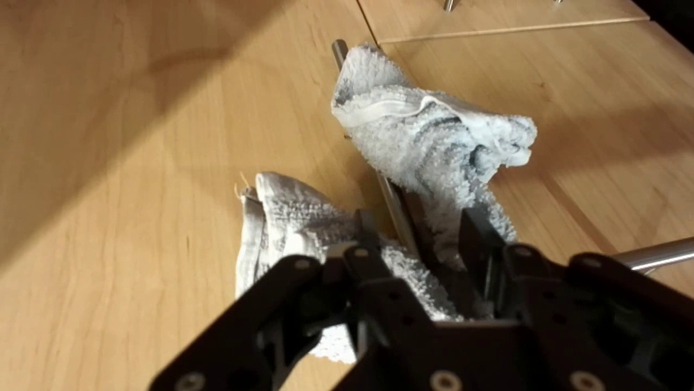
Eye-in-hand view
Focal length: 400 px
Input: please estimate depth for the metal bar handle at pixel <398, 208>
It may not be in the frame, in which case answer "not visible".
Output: 8.5 in.
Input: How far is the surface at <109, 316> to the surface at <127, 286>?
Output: 0.7 in.
